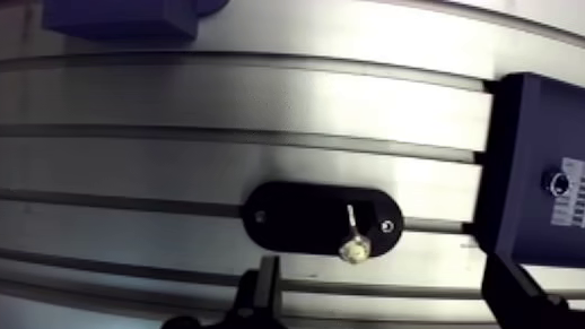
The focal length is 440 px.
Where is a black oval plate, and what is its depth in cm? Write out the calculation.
Position in the image: (288, 215)
Endpoints: (240, 216), (403, 229)
Size in the image = √((403 - 240)² + (229 - 216)²) = 164 px
True size ≈ 10.6 cm
Distance = focal length × true size / size in the image = 440 × 10.6 / 164 = 28.4 cm
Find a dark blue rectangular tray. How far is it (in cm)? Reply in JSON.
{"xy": [525, 136], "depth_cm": 24.4}
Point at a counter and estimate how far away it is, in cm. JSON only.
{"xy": [228, 101], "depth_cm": 26.7}
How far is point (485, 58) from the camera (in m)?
0.260
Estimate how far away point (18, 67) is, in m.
0.258
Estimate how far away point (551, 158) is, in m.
0.273
